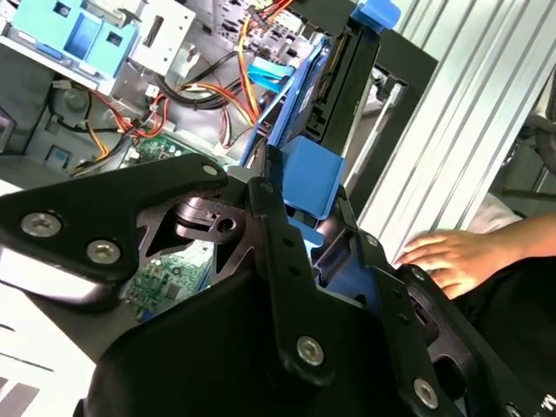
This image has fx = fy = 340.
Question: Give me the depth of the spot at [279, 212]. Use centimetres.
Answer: About 10.9cm.

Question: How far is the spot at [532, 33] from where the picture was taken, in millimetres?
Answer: Maybe 537mm.

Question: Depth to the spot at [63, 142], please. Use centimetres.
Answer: 42.8cm or so.

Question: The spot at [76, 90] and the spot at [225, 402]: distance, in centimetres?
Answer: I'd say 47.0cm.

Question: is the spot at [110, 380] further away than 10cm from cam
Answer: No.

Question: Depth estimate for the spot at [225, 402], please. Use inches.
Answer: Roughly 2.3in from the viewpoint.

